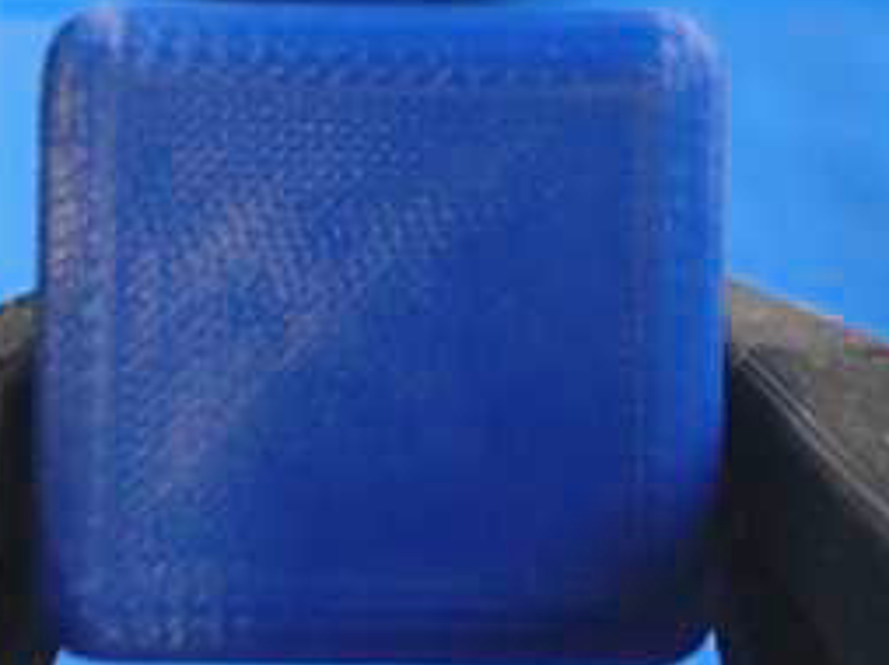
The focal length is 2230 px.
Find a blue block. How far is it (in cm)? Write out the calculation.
Pixel: (383, 260)
Edges: (44, 330), (719, 341)
Apparent size = sqrt((719 - 44)^2 + (341 - 330)^2) = 675 px
Physical size ≈ 4.1 cm
Depth = focal length * physical size / apparent size = 2230 * 4.1 / 675 = 13.5 cm
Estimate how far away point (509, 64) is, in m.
0.138
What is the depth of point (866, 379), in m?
0.131
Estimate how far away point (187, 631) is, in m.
0.135
